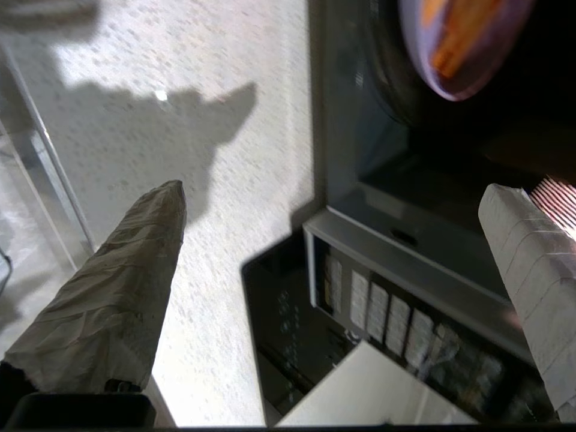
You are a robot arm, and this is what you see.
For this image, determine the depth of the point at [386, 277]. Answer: 0.301 metres, roughly.
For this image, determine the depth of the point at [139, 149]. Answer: 0.244 metres, roughly.
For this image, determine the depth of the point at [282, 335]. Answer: 0.445 metres, roughly.
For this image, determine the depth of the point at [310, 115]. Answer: 0.337 metres, roughly.
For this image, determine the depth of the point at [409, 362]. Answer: 0.331 metres, roughly.
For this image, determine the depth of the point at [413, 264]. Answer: 0.299 metres, roughly.
